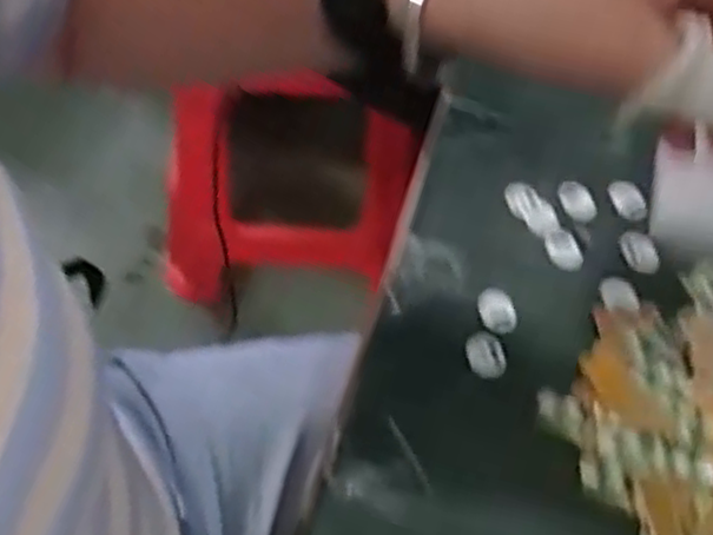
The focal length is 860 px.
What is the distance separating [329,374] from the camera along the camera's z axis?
56.9cm

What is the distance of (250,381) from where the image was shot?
56.7 cm

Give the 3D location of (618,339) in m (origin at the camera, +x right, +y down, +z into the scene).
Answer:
(0.118, 0.033, 0.394)

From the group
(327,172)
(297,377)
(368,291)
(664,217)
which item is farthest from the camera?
(327,172)

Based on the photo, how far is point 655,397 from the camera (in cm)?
38.3

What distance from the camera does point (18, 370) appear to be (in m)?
0.239

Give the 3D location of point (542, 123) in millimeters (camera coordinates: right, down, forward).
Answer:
(96, -75, 448)

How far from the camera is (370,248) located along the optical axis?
1132mm

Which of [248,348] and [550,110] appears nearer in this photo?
[550,110]

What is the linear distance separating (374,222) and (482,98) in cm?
65.3

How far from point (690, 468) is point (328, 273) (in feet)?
2.789

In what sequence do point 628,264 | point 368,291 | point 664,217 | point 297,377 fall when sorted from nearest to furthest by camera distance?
point 664,217 → point 628,264 → point 297,377 → point 368,291

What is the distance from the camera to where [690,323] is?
410mm

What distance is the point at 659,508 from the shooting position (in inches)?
14.03

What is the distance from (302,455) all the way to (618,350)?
229mm

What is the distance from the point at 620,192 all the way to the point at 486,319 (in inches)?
4.42

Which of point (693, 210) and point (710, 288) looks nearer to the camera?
point (693, 210)

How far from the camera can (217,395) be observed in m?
0.558

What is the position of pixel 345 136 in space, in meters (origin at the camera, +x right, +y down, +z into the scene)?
(-0.016, -0.192, 1.256)

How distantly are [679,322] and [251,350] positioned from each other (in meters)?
0.287

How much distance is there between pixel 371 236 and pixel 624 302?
0.720 meters

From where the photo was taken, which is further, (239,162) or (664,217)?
(239,162)

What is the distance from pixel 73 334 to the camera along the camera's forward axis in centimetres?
25.4
